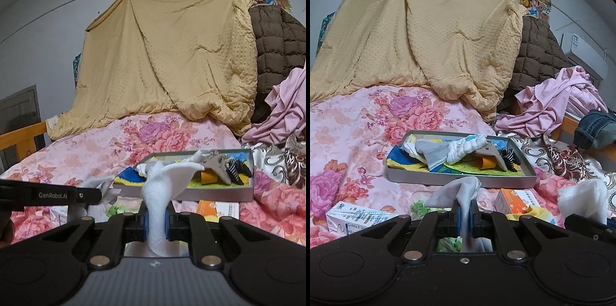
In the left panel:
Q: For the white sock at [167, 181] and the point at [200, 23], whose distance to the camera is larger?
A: The point at [200, 23] is the farther one.
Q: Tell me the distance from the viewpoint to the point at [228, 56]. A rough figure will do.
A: The camera is 85 centimeters from the point at [228, 56].
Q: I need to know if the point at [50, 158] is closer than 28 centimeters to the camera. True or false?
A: false
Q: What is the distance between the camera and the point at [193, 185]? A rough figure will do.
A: 47 centimeters or so.
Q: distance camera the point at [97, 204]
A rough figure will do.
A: It's 23 centimeters away.
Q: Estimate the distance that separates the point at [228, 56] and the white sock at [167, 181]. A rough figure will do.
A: Roughly 97 centimeters.
